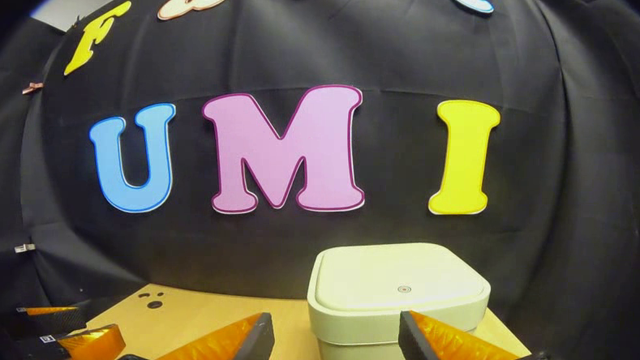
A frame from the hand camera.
Pixel (131, 294) is farther from the camera than pixel (145, 349) by 11 inches.
The range from the camera to pixel (432, 115) is 20 inches.
The camera is separated from pixel (159, 295) by 27 inches.
The range from the camera to pixel (279, 147) is 22 inches.
In the real scene, pixel (279, 147) and pixel (432, 115) are separated by 13 inches, point to point.
The actual distance between pixel (145, 349) and pixel (159, 295) is close to 13 inches.
The real-world distance between pixel (286, 177) and pixel (383, 255) is approximately 12 inches.
